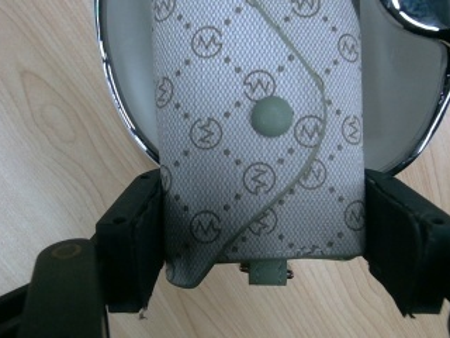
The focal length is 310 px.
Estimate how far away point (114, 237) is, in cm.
6.5
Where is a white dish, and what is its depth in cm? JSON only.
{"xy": [118, 106], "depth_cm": 11.6}
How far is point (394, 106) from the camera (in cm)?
11.6
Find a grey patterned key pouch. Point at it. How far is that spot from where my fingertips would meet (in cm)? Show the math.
Where the fingertips would meet: pixel (261, 186), depth ≈ 11.2 cm
Grey patterned key pouch: pixel (259, 133), depth ≈ 7.8 cm
Forward = object depth - fingertip depth = 7.8 - 11.2 = -3.4 cm
Right of the fingertips ≈ -0.3 cm
Down from the fingertips ≈ -1.6 cm
Distance = √(forward² + right² + down²) = √((-3.4)² + (-0.3)² + (-1.6)²) = 3.8 cm
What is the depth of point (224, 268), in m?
0.22
